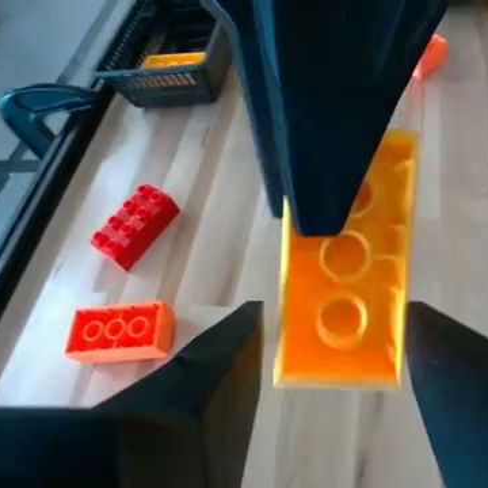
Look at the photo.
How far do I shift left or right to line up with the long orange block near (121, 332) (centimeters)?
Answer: left by 12.4 centimeters
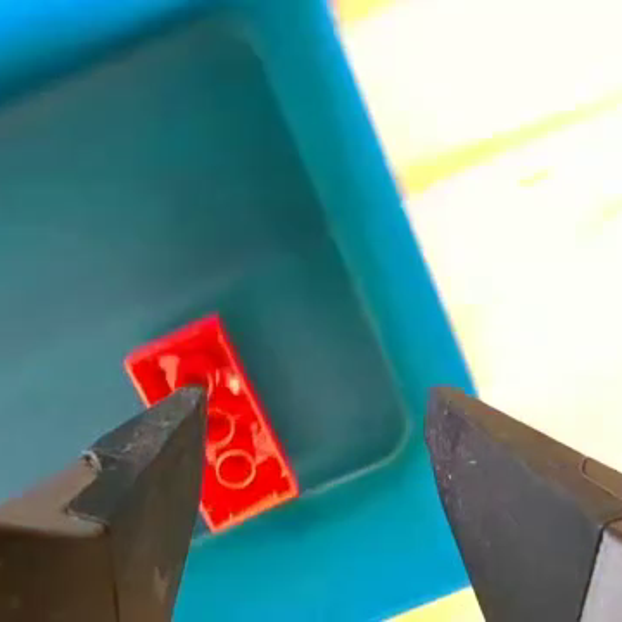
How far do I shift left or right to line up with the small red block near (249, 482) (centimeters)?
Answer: left by 1.9 centimeters
